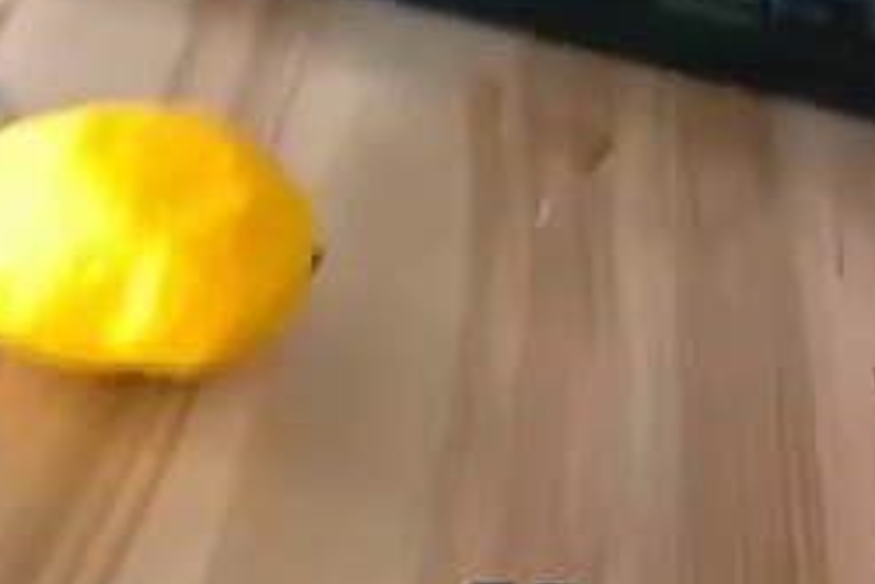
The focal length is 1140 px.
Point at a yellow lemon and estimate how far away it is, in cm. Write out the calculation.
Pixel: (117, 229)
Opposite edges: (106, 370), (127, 105)
Apparent size = sqrt((127 - 106)^2 + (370 - 105)^2) = 266 px
Actual size ≈ 4.8 cm
Depth = focal length * actual size / apparent size = 1140 * 4.8 / 266 = 20.6 cm
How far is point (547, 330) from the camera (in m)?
0.256
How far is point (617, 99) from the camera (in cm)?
31.5
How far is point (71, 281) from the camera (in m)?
0.197
